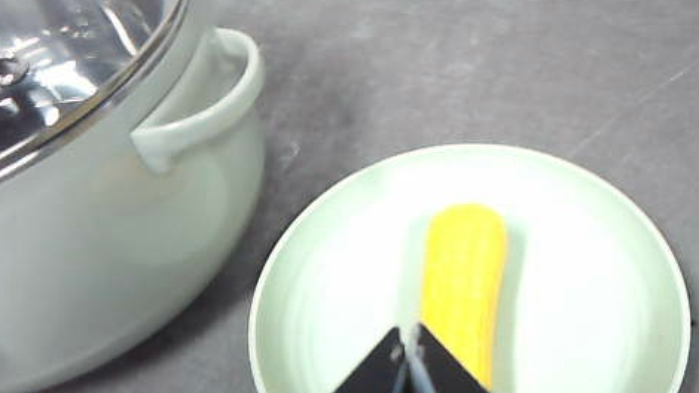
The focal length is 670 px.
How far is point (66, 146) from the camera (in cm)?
24.5
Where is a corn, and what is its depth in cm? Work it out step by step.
Position in the image: (464, 282)
Endpoints: (422, 289), (499, 298)
Size in pixels = √((499 − 422)² + (298 − 289)²) = 78 px
Physical size ≈ 3.5 cm
Depth = focal length × physical size ÷ size in pixels = 670 × 3.5 ÷ 78 = 30.1 cm
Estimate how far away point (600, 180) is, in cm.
34.5
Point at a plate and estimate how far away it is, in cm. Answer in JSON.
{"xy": [591, 305], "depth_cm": 32.3}
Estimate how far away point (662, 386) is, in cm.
27.7
